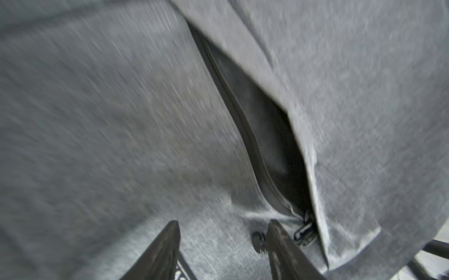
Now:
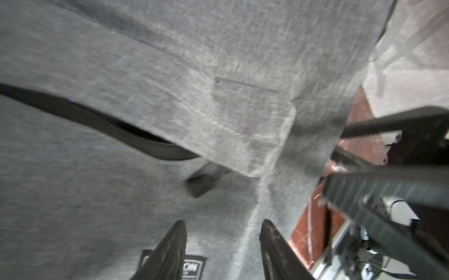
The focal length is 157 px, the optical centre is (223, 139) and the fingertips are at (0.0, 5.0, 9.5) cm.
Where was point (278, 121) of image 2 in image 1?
[361, 229]
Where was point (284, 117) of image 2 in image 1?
[369, 230]
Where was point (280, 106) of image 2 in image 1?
[367, 218]
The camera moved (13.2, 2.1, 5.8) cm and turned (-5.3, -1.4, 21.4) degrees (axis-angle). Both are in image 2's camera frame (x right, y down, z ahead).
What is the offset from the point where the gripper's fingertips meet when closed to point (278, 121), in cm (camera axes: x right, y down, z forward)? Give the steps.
Match in image 1: (361, 229)
Lens distortion: small
Corrected for the turn = (361, 229) rotated by (5.3, 1.4, -21.4) degrees = (384, 157)
Shift in x = 384 − 278 = 106 px
Pixels from centre = 384 − 223 = 161 px
Depth = (focal length × move right − pixels from centre × move ahead) / shift = (157 × 13.2 − 161 × 5.8) / 106 = (2072.4 − 933.8) / 106 = 1138.6 / 106 = 10.7 cm
Right of the camera = (x − centre x) × depth / focal length = (278 − 223) × 10.7 / 157 = 3.7 cm
Down from the camera = (y − centre y) × depth / focal length = (121 − 139) × 10.7 / 157 = -1.2 cm
Offset = (right, down, depth) − fingertips = (3.7, -1.2, 10.7) − (0.0, 5.0, 9.5) = (3.7, -6.2, 1.2) cm
Between the fingers? no
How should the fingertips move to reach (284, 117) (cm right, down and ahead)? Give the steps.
Match in image 1: (369, 230)
Lens distortion: small
Corrected for the turn = (369, 230) rotated by (5.3, 1.4, -21.4) degrees = (392, 155)
Shift in x = 392 − 284 = 108 px
Pixels from centre = 392 − 223 = 169 px
Depth = (focal length × move right − pixels from centre × move ahead) / shift = (157 × 13.2 − 169 × 5.8) / 108 = (2072.4 − 980.2) / 108 = 1092.2 / 108 = 10.1 cm
Right of the camera = (x − centre x) × depth / focal length = (284 − 223) × 10.1 / 157 = 3.9 cm
Down from the camera = (y − centre y) × depth / focal length = (117 − 139) × 10.1 / 157 = -1.4 cm
Offset = (right, down, depth) − fingertips = (3.9, -1.4, 10.1) − (0.0, 5.0, 9.5) = (3.9, -6.4, 0.6) cm
Between the fingers? no
